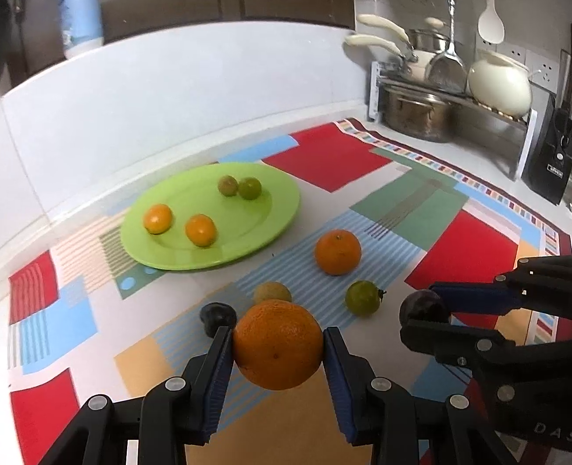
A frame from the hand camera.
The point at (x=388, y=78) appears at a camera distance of 54.2 cm.
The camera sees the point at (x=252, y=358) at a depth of 10.3 cm.
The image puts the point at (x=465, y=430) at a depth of 4.5 cm.
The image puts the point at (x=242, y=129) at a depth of 43.8 cm.
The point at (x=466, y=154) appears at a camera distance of 50.8 cm.
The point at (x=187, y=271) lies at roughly 24.8 cm from the camera.
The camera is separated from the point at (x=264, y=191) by 34.0 cm.
